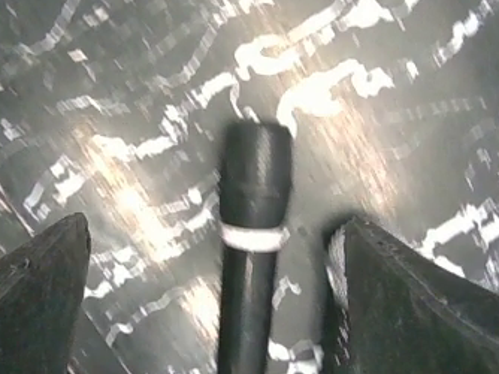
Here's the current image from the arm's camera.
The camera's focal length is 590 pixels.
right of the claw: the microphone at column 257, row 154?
Yep.
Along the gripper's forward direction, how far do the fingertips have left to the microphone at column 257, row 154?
133 mm ahead.
